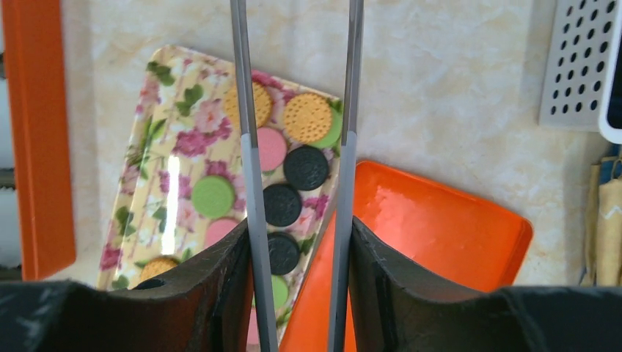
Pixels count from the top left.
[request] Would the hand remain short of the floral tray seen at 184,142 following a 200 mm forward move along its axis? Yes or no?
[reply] No
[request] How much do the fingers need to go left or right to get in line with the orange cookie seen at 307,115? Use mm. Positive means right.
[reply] 1
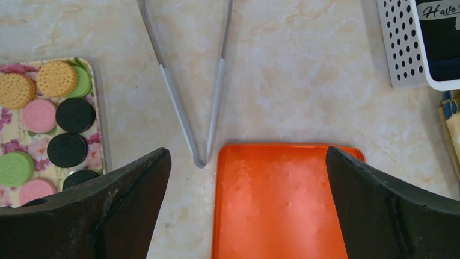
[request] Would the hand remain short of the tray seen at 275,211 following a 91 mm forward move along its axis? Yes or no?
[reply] No
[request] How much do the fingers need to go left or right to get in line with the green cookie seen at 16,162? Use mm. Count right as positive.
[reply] -306
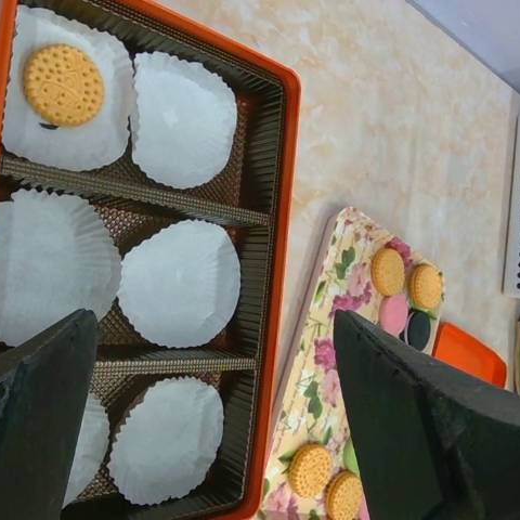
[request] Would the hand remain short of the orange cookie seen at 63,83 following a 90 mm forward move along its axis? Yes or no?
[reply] Yes
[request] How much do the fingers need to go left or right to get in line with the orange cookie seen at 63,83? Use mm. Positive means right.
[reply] -91
